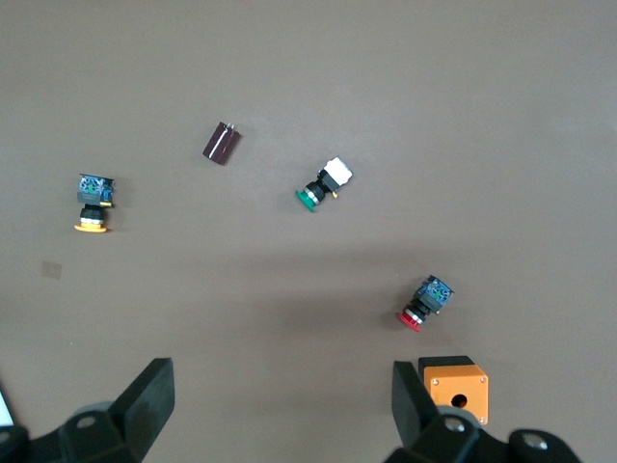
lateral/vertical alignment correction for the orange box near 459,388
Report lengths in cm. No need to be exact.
21 centimetres right; 19 centimetres down
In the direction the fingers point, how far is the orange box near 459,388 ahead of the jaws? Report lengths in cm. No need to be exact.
About 31 centimetres
